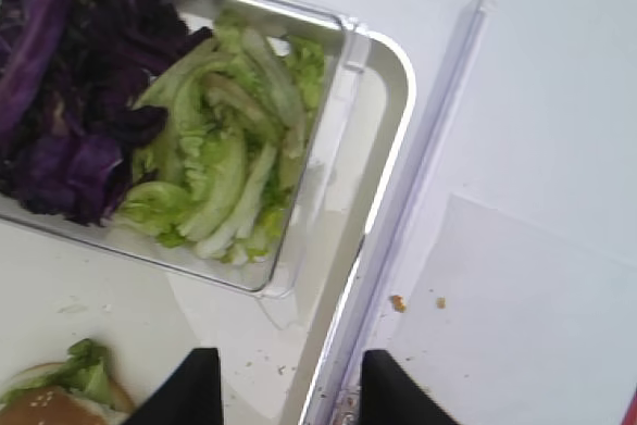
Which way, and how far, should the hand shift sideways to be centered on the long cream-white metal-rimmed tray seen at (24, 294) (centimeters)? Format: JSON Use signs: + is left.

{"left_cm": 15.4}

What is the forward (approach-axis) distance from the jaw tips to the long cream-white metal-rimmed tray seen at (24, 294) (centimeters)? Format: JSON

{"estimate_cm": 18.0}

